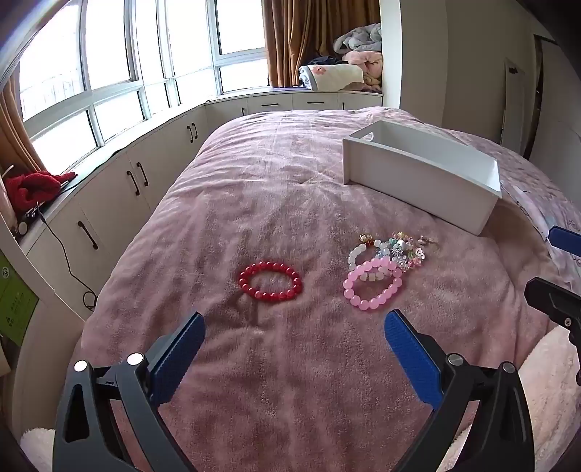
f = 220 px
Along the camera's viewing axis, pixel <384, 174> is 36.2 centimetres out.
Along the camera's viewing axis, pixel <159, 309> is 23.6 centimetres out.
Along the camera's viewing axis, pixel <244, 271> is 28.1 centimetres out.
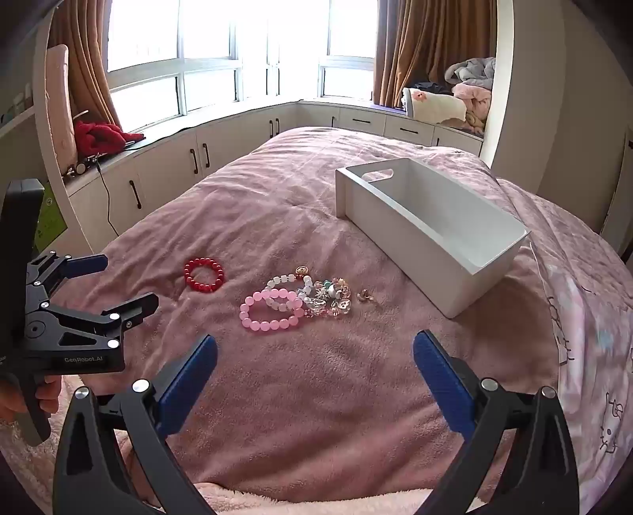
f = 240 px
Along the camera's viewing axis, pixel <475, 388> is 6.5 centimetres out.
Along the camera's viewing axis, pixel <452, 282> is 25.0 centimetres out.
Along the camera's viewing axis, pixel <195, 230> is 40.5 centimetres out.
